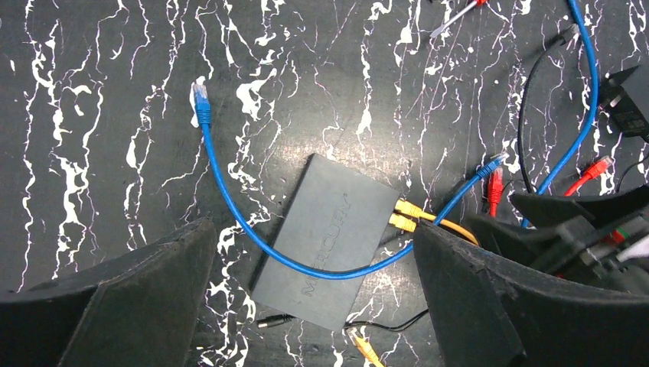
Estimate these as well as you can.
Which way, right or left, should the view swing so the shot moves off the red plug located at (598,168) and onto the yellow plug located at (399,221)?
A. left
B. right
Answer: A.
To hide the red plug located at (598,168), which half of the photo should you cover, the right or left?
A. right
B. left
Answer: A.
